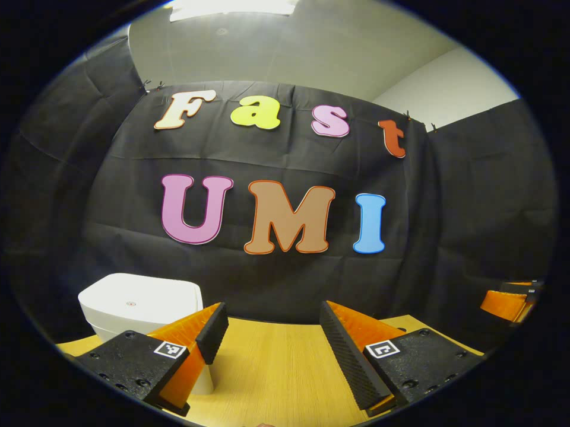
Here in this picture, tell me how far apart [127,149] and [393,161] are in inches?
49.77

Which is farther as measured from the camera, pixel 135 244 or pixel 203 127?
pixel 203 127

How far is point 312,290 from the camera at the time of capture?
693 mm

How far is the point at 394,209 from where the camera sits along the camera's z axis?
0.708 m

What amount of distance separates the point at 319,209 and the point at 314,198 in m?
0.050

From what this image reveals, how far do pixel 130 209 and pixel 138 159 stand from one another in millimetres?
264

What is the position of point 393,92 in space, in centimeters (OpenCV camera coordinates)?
(111.7, -139.1, 127.6)

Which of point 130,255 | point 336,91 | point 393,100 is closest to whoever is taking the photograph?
point 130,255

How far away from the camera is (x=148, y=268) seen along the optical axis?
1.974 feet

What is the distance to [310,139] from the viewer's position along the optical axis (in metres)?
0.735

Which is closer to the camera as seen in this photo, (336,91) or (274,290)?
(274,290)

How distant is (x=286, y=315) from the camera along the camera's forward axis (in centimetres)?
67.6

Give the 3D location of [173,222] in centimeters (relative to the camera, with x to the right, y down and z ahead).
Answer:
(-43.6, 3.8, 64.5)

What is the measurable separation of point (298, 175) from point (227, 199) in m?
0.293

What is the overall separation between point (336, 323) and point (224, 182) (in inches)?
26.11

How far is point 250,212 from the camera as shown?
67.6 cm

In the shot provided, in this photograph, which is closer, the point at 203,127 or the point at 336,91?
the point at 203,127

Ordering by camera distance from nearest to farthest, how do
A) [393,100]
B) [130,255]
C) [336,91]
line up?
[130,255] < [393,100] < [336,91]

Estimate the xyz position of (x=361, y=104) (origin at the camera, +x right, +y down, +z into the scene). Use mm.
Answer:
(405, -643, 768)

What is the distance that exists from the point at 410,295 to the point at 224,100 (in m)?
1.352

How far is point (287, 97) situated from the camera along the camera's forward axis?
76.0 centimetres

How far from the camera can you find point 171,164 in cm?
66.0

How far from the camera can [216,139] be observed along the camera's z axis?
0.694 meters
